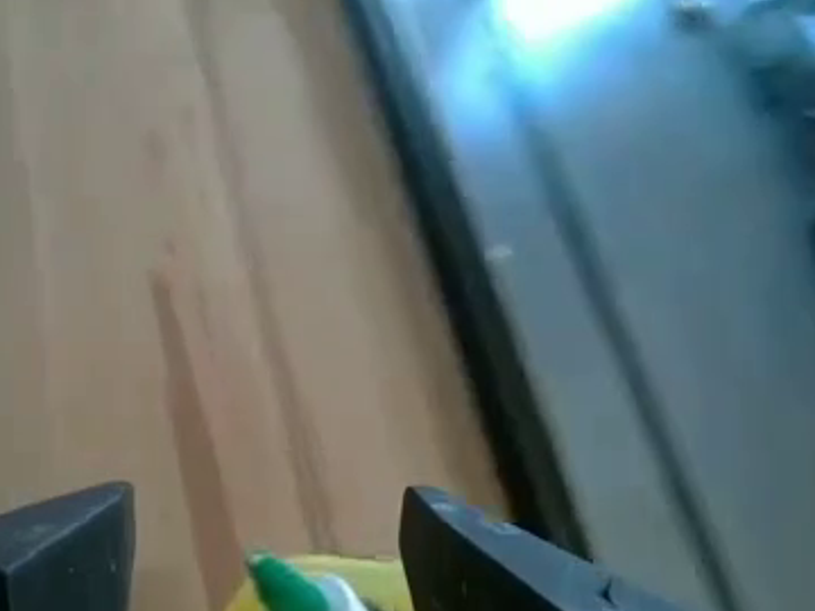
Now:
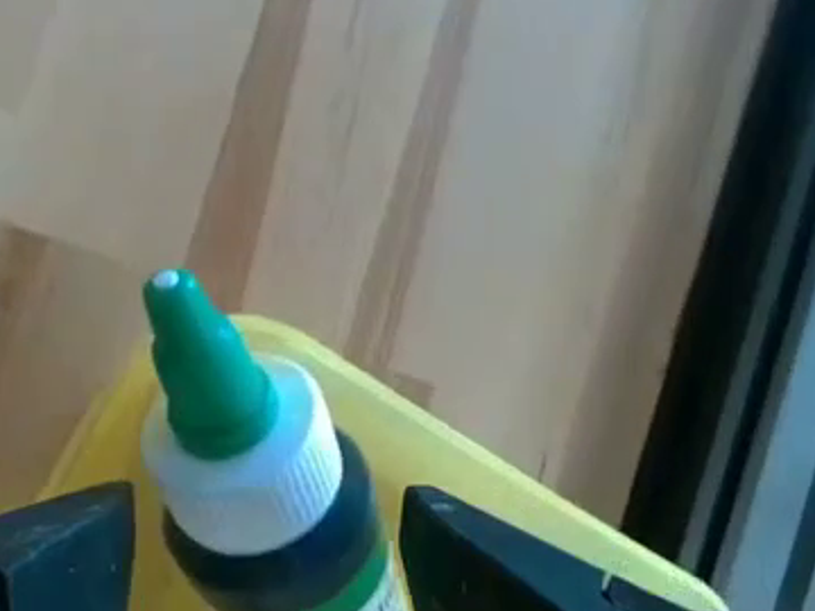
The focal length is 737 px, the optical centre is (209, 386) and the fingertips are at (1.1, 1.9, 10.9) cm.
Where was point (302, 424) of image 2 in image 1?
[343, 605]
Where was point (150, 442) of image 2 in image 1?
out of view
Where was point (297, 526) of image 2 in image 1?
out of view
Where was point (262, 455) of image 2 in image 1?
out of view
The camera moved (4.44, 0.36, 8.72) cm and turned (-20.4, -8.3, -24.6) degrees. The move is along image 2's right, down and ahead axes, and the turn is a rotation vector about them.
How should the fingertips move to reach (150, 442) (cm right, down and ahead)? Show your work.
Same point in image 1: out of view, so can't triangulate
Depth by eye ≈ 10.1 cm
Right of the camera = (x − centre x) × depth ÷ focal length = (150 − 209) × 10.1 ÷ 737 = -0.8 cm
Down from the camera = (y − centre y) × depth ÷ focal length = (442 − 386) × 10.1 ÷ 737 = 0.8 cm
Offset = (right, down, depth) − fingertips = (-0.8, 0.8, 10.1) − (1.1, 1.9, 10.9) = (-1.9, -1.1, -0.8) cm
Between the fingers? maybe
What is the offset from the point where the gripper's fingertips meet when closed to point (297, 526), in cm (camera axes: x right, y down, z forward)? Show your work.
Same point in image 1: out of view, so can't triangulate
Depth by eye ≈ 9.9 cm
Right of the camera = (x − centre x) × depth ÷ focal length = (297 − 209) × 9.9 ÷ 737 = 1.2 cm
Down from the camera = (y − centre y) × depth ÷ focal length = (526 − 386) × 9.9 ÷ 737 = 1.9 cm
Offset = (right, down, depth) − fingertips = (1.2, 1.9, 9.9) − (1.1, 1.9, 10.9) = (0.1, 0.0, -1.0) cm
Between the fingers? yes
